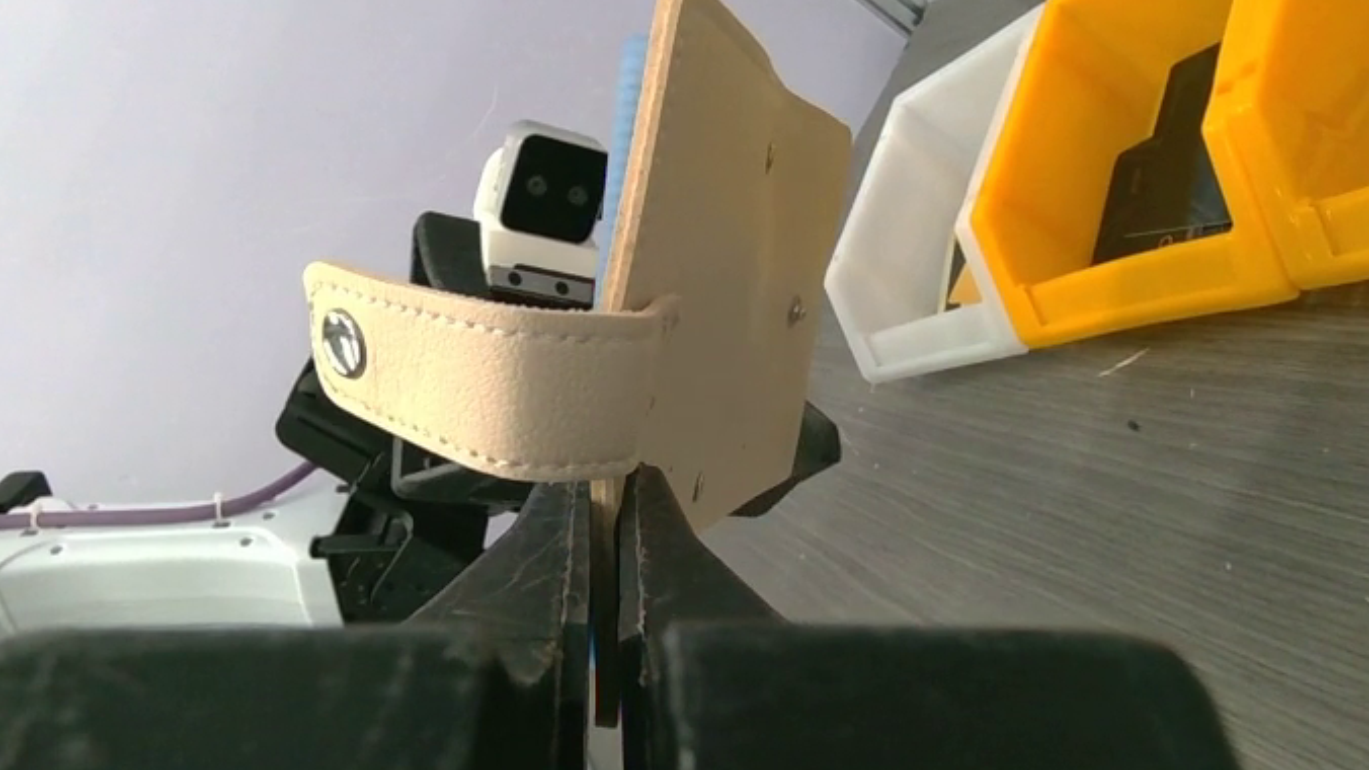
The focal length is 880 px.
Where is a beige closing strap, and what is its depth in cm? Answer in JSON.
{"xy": [507, 386], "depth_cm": 10.6}
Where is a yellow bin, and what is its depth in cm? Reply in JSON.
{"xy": [1341, 128], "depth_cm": 30.5}
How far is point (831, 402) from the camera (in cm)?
60.2
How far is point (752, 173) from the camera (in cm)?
14.8
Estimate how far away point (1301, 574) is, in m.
0.281
